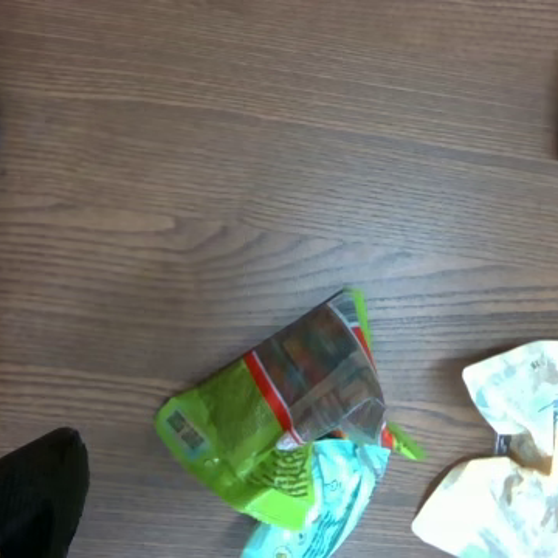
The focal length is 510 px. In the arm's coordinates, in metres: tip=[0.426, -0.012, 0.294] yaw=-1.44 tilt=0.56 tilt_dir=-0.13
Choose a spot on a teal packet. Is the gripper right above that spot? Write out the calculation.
Teal packet: at (347, 464)
Where the gripper would land: (282, 359)
Gap right in the image ≈ 0.044 m
Gap up in the image ≈ -0.069 m
Image right, in the arm's axes = (cos(yaw), sin(yaw)) = (cos(-1.44), sin(-1.44)) = (0.130, -0.991)
Image up, in the arm's axes = (-sin(yaw), cos(yaw)) = (0.991, 0.130)
Move = gap right · image right + gap up · image up = 0.044 · (0.130, -0.991) + (-0.069) · (0.991, 0.130) = (-0.063, -0.053) m
Target = tip + move = (0.426, -0.012) + (-0.063, -0.053) = (0.363, -0.065) m
Length of the move = √((-0.063)² + (-0.053)²) = 0.082 m
Lined up (within 0.02 m)? 0.082 ≥ 0.02, so no
